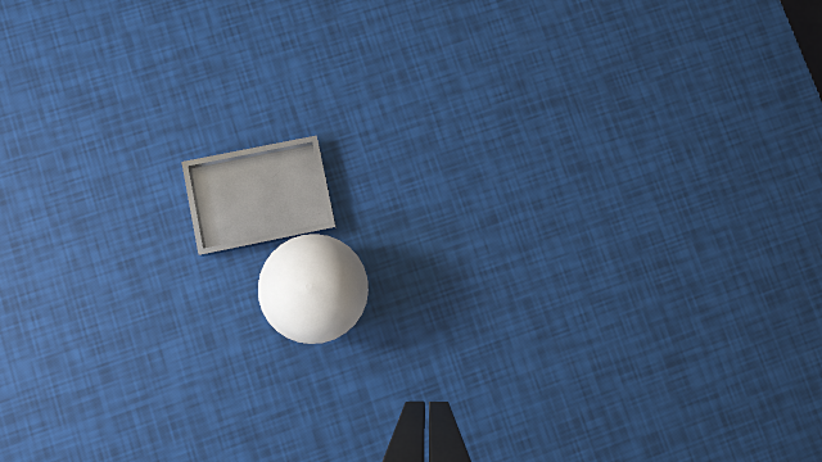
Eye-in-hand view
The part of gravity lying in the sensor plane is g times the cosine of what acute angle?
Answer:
82°
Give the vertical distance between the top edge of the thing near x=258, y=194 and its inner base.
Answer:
0.8 centimetres
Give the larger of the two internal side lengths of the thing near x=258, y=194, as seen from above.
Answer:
8.2 centimetres
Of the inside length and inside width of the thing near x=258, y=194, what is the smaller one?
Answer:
5.5 centimetres
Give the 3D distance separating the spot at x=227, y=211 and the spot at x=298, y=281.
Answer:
9.6 centimetres
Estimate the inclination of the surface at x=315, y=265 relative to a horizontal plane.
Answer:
23°
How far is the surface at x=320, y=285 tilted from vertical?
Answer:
79°
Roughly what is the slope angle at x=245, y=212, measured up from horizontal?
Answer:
0°
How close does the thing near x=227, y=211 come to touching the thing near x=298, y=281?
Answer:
1.0 centimetres
